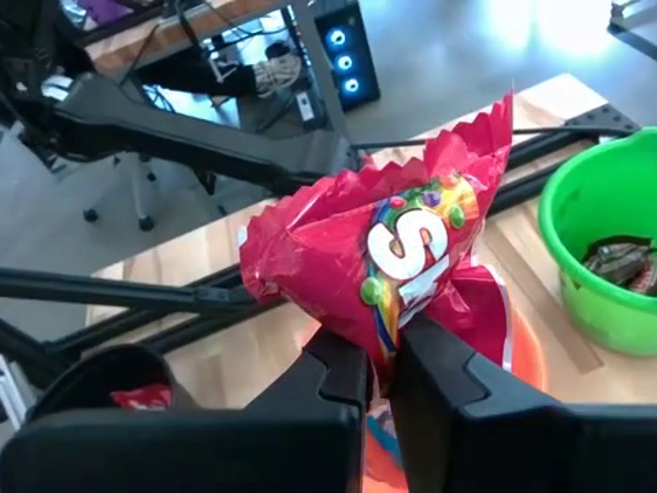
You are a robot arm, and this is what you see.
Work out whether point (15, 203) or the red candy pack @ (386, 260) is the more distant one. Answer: point (15, 203)
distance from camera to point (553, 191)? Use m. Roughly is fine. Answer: 0.35
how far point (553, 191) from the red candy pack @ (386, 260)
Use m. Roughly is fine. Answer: 0.32
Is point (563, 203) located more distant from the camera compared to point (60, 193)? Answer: no
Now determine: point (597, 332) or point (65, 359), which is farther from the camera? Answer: point (65, 359)
